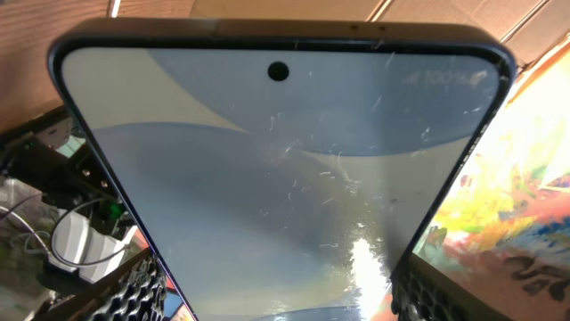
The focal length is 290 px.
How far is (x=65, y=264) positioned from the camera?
0.515m

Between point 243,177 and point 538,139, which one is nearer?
point 243,177

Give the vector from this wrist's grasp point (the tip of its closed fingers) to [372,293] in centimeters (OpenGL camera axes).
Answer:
(3.0, -1.1, -0.2)

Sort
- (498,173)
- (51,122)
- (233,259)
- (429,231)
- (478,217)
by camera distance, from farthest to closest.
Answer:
(429,231), (478,217), (498,173), (51,122), (233,259)

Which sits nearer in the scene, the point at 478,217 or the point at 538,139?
the point at 538,139

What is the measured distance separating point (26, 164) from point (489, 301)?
1757 mm

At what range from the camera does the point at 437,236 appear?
117.0cm

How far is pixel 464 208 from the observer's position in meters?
1.073

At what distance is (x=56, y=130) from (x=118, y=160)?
1.837ft

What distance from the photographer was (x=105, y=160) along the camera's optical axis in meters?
0.064

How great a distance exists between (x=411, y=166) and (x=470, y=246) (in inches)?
54.16

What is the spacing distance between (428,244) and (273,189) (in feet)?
4.354

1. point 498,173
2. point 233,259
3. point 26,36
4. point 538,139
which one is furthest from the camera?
point 498,173

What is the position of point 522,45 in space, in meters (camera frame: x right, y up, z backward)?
(0.623, 0.303, -0.754)

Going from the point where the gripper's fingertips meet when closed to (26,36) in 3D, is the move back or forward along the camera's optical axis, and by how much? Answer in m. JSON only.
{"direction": "forward", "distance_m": 0.270}

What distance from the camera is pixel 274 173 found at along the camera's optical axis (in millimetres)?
65

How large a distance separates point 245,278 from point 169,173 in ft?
0.152

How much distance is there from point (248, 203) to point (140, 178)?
0.085 feet

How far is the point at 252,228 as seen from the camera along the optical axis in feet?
0.252

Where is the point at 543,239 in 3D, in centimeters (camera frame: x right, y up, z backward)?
(99.2, -30.2, -110.3)

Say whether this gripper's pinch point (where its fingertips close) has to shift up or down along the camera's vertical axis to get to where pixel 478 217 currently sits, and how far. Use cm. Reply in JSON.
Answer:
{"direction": "down", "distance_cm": 17.8}

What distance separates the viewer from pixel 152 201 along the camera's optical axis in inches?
2.81

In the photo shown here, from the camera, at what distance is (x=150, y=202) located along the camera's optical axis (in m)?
0.072

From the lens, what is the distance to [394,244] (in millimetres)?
81

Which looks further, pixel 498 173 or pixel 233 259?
pixel 498 173

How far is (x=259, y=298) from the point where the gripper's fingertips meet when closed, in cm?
1.7

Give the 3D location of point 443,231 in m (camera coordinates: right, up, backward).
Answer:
(0.632, -0.281, -1.149)
